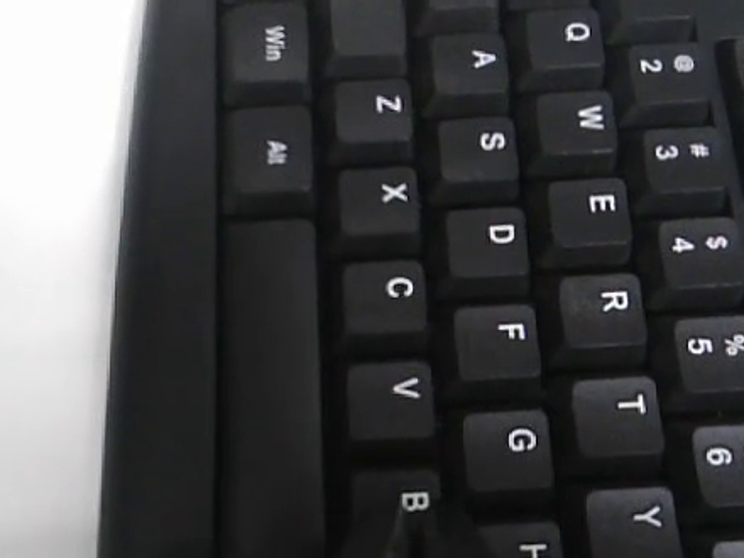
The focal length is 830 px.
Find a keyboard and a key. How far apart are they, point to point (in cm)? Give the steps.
Keyboard: pixel (548, 266), depth ~ 15.1 cm
Key: pixel (262, 49), depth ~ 16.2 cm
Difference in the image plane ~ 6.9 cm
Depth difference = 16.2 - 15.1 = 1.1 cm
Distance = sqrt(difference in the image plane**2 + depth difference**2) = sqrt(6.9**2 + 1.1**2) = 7.0 cm
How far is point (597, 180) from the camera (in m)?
0.153
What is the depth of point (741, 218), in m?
0.154
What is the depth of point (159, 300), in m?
0.150
